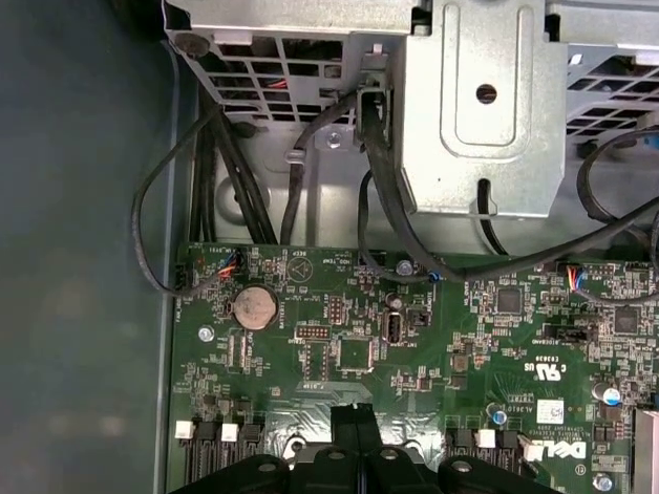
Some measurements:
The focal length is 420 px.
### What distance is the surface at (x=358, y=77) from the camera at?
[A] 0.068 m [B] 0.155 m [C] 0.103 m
B

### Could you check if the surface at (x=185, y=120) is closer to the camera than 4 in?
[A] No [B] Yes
A

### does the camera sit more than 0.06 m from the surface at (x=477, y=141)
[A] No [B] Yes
B

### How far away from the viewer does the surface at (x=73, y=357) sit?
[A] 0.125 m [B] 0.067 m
A

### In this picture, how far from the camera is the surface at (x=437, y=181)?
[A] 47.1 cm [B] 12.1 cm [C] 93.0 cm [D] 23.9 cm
B

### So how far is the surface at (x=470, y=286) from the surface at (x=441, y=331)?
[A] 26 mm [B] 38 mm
A

